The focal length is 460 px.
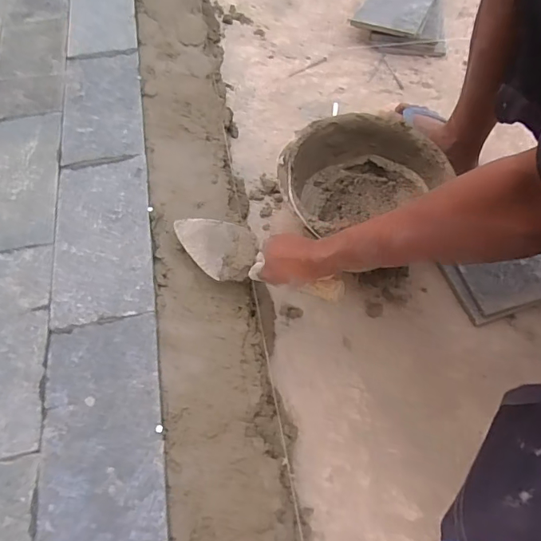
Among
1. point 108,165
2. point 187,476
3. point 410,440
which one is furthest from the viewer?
point 108,165

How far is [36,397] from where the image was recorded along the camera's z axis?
639 millimetres

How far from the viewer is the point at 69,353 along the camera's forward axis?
26.01 inches

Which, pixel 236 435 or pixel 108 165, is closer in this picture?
pixel 236 435

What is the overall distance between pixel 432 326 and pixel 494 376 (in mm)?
108

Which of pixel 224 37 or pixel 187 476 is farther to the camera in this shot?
pixel 224 37

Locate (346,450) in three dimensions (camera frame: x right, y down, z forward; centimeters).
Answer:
(10.4, 24.1, 66.9)

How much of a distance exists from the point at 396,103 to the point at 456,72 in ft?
0.589

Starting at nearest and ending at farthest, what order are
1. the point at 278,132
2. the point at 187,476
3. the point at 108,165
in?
the point at 187,476 < the point at 108,165 < the point at 278,132

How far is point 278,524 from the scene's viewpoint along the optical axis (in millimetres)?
587

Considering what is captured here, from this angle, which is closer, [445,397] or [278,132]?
[445,397]

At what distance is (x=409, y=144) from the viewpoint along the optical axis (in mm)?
725

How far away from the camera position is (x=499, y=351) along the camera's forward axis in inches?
28.55

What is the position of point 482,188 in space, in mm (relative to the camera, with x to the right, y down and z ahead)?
(185, -73, 398)

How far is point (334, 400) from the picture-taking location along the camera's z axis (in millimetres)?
698

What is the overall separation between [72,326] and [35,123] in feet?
1.437

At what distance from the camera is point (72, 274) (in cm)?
71.2

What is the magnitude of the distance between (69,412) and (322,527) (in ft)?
1.168

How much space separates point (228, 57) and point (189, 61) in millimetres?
120

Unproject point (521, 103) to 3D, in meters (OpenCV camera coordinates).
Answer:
(0.307, -0.205, 0.544)

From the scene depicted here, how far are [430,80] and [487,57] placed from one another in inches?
17.15

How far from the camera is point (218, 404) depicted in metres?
0.640

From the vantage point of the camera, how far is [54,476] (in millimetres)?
596
